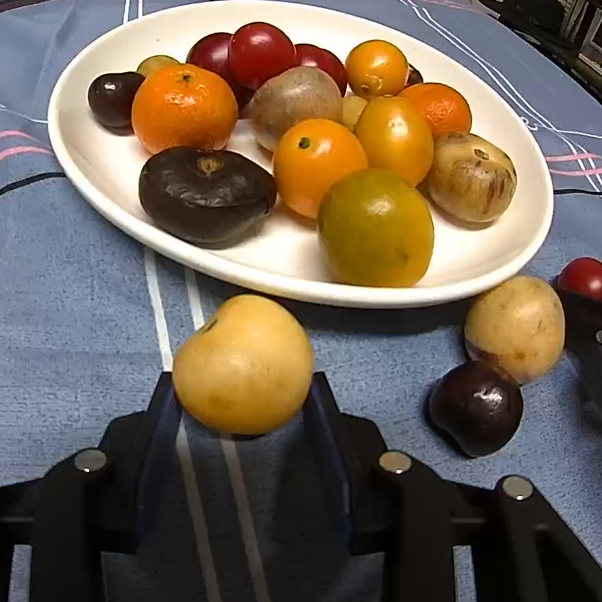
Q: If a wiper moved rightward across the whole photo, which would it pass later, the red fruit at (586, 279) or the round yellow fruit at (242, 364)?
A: The red fruit.
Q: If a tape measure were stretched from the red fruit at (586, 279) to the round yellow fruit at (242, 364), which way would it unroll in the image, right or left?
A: Left.
